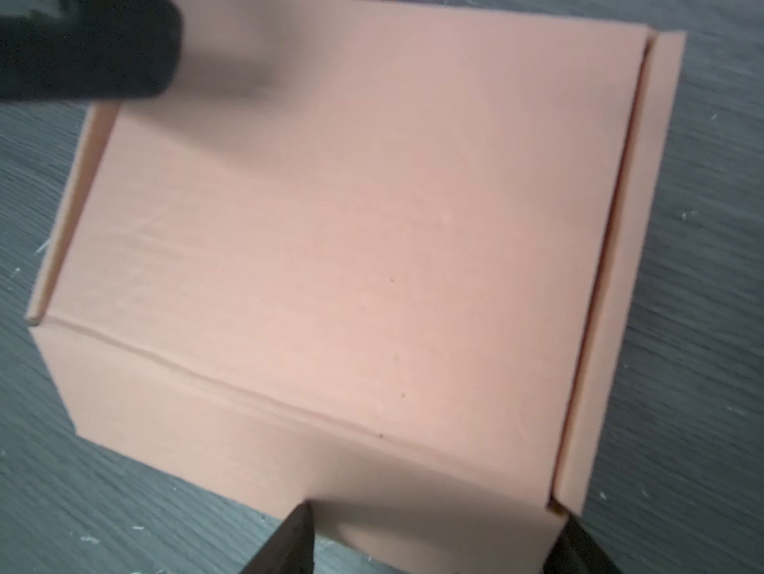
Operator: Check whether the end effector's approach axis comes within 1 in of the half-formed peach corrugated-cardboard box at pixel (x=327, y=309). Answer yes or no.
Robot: no
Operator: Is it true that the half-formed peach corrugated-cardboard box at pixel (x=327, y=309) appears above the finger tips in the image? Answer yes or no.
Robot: Yes.
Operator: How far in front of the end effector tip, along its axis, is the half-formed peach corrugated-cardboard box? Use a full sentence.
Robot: The axial distance from the jaws to the half-formed peach corrugated-cardboard box is 0.5 in.
